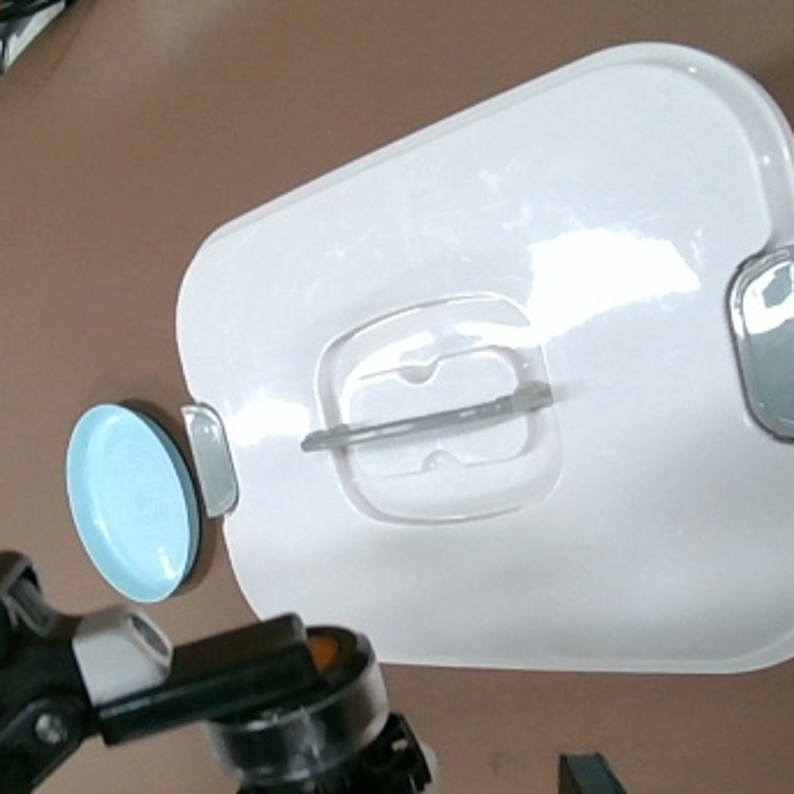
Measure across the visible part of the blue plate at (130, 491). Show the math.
True size ≈ 18.6 cm
Opposite edges: (101, 406), (164, 597)
Apparent size = sqrt((164 - 101)^2 + (597 - 406)^2) = 201 px
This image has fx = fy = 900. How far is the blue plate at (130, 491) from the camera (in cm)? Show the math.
Depth = focal length * true size / apparent size = 900 * 18.6 / 201 = 83.3 cm
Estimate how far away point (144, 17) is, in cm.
70.3
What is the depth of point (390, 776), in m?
0.175
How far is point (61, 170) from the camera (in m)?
0.818
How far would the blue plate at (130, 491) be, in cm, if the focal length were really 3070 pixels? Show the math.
Depth = focal length * true size / apparent size = 3070 * 18.6 / 201 = 284.1 cm
